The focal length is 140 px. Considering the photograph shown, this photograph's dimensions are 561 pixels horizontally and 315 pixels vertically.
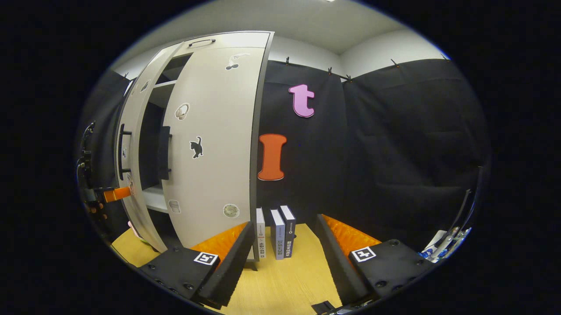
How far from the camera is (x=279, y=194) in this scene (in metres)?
0.858

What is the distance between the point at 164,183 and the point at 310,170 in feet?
2.590

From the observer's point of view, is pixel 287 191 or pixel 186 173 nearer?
pixel 186 173

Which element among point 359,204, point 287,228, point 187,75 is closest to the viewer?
point 187,75

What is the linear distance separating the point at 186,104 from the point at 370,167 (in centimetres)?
97.4

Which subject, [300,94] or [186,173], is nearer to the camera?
[186,173]

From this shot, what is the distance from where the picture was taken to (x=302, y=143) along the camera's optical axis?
870 millimetres

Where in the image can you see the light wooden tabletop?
[285, 285]

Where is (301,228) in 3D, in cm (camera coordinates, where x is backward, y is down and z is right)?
(-78.2, 48.5, 12.6)

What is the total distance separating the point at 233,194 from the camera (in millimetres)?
331

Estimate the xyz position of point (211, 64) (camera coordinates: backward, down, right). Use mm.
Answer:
(-282, -327, -209)

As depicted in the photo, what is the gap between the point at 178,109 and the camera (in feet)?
0.892

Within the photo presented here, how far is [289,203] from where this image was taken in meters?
0.868

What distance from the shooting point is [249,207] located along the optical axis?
344 mm

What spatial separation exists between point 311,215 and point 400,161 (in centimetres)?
70.5

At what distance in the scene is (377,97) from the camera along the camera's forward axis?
2.242 feet

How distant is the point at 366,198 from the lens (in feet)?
2.503

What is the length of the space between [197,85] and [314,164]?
79.3 cm
